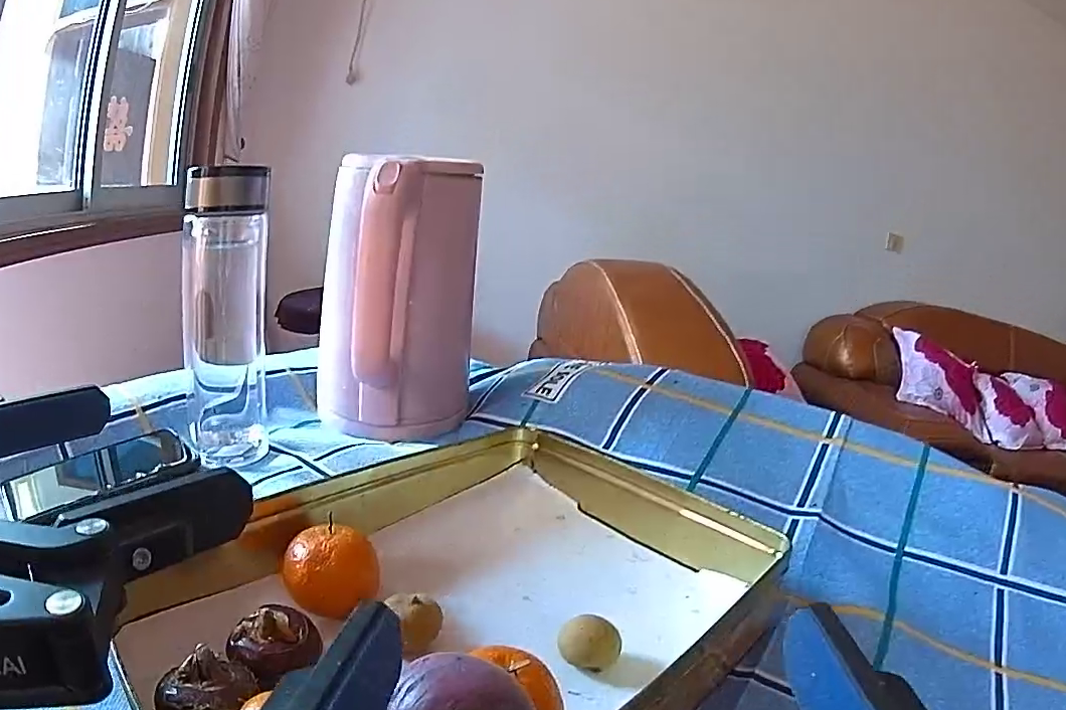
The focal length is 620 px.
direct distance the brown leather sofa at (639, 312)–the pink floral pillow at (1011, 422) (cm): 179
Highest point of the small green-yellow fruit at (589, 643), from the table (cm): 2
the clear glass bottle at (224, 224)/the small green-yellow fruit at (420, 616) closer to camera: small green-yellow fruit
